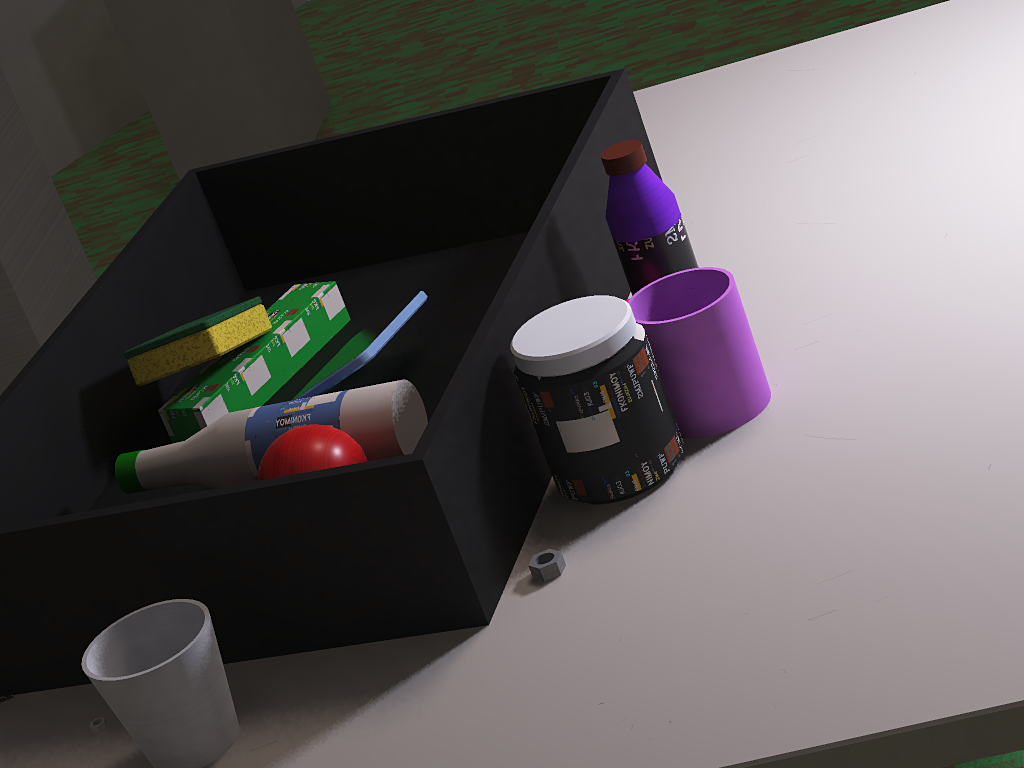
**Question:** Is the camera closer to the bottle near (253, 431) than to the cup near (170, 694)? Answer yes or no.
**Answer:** No

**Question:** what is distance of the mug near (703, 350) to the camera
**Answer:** ~1.54 meters

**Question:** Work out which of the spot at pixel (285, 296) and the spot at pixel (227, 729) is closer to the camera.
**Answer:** The spot at pixel (227, 729)

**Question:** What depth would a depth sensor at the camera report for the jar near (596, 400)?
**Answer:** ~1.50 meters

